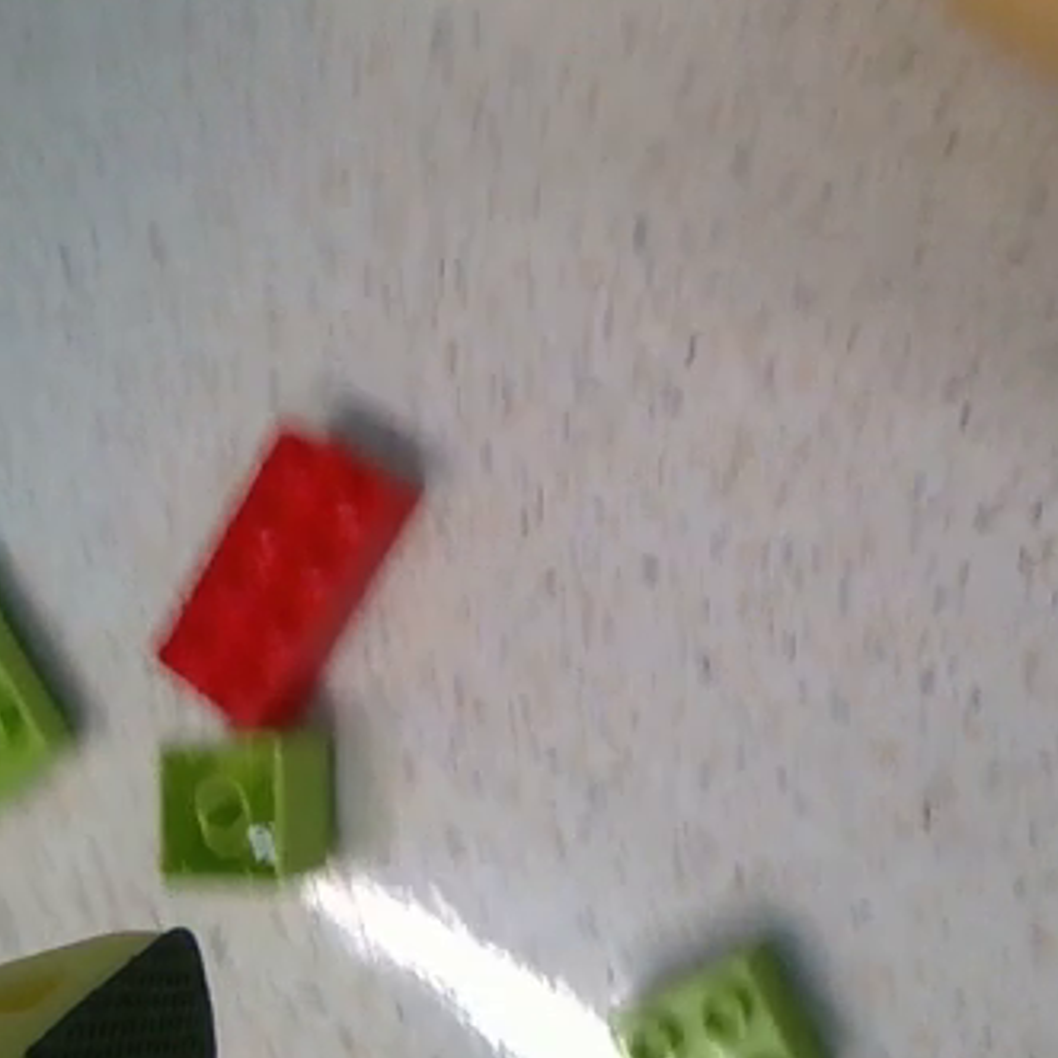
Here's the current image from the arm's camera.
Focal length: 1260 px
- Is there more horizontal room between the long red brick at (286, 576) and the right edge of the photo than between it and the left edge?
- yes
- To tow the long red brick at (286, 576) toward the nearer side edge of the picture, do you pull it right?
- no
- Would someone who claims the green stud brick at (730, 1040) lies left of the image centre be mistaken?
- yes
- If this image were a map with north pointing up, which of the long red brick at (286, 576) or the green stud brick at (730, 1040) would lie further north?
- the long red brick
